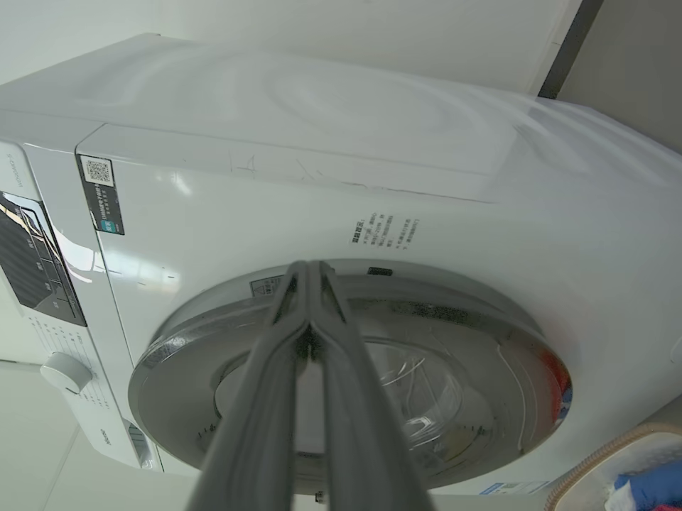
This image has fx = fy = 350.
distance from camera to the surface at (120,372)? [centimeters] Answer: 39.4 cm
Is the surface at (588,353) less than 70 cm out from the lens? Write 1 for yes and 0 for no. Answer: 1
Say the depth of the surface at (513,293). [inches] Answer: 13.1 in
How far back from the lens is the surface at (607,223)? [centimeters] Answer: 30.1 cm
